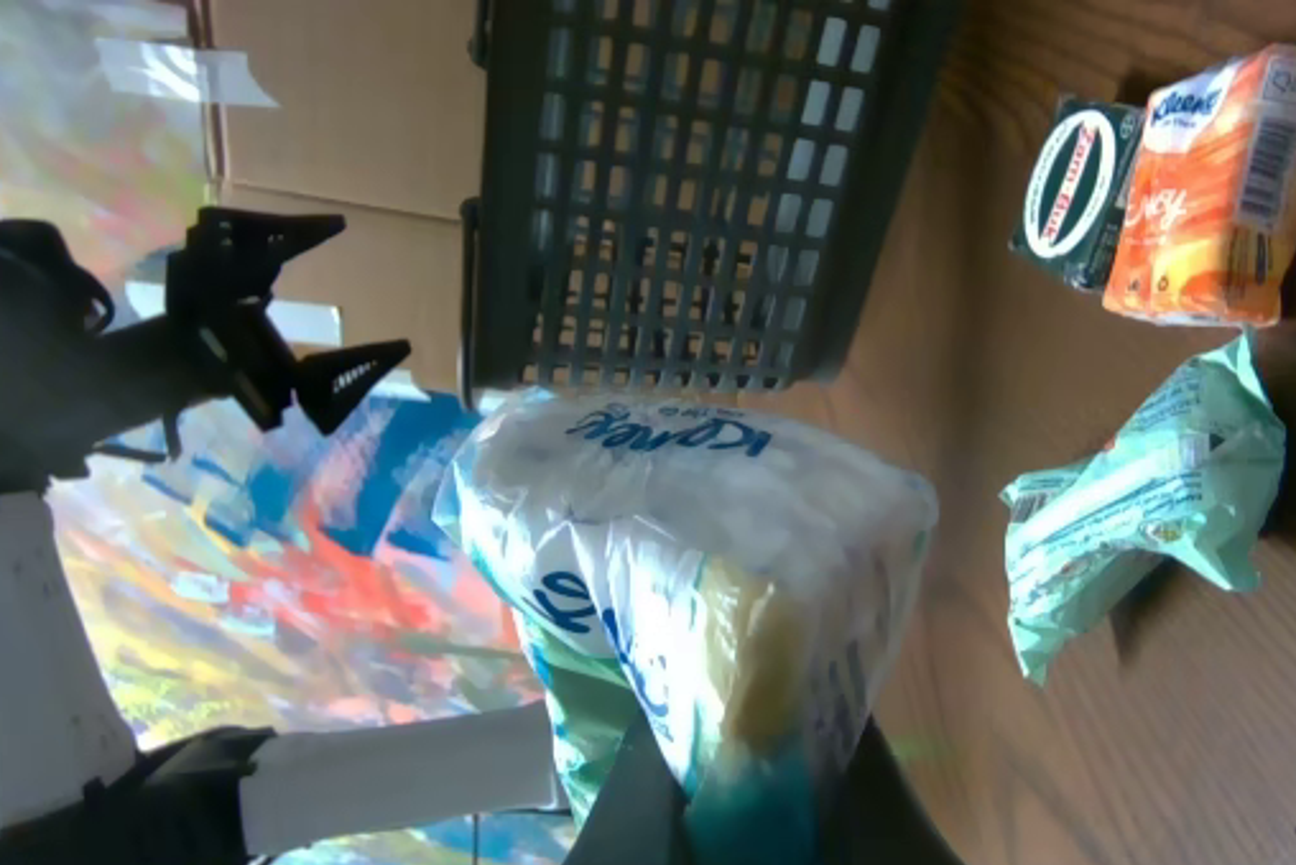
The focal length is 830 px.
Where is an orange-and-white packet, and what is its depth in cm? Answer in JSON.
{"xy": [1238, 123], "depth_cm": 22.5}
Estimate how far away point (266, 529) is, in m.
1.093
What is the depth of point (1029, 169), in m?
0.394
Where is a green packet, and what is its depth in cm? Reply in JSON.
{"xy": [1164, 498], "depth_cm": 22.4}
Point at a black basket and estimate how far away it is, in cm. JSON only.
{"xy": [705, 123], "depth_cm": 50.7}
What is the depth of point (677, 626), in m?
0.075
